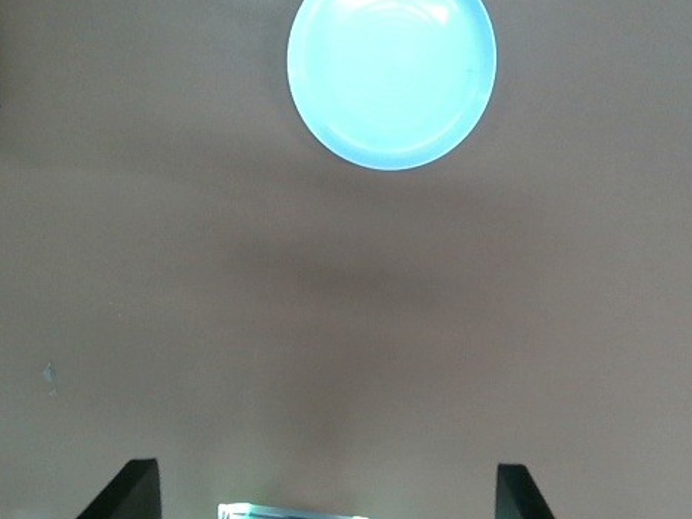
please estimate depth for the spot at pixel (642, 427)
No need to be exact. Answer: 66cm
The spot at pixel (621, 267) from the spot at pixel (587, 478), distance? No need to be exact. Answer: 28cm
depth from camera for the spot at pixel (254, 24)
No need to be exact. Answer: 51cm
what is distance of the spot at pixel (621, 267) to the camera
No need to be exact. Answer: 59cm
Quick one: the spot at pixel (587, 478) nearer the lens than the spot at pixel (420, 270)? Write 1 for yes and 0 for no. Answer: 0
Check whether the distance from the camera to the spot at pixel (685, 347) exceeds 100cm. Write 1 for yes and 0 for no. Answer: 0
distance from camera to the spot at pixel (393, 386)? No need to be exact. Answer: 64cm
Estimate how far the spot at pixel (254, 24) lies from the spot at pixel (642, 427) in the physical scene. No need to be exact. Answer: 62cm
